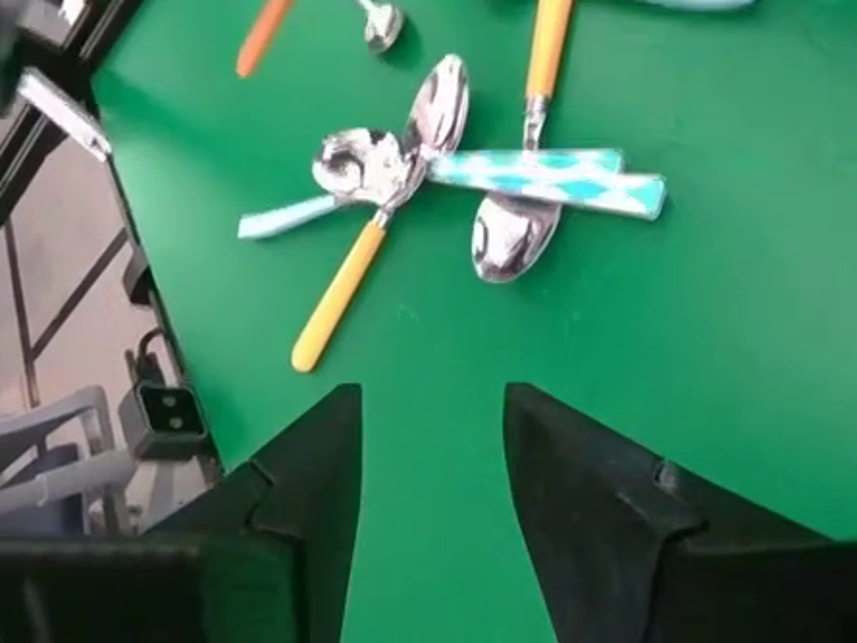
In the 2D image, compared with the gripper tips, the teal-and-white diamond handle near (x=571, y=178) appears higher.
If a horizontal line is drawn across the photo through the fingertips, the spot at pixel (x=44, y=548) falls below it.
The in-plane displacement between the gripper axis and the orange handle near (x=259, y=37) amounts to 98 millimetres left and 79 millimetres up.
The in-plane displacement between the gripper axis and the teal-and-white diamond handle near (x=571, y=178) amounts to 77 millimetres right and 11 millimetres up.
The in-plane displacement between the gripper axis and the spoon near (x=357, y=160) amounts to 20 millimetres left and 7 millimetres up.
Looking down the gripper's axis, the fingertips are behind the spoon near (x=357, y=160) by 265 millimetres.
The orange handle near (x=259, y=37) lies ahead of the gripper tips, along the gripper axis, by 416 millimetres.
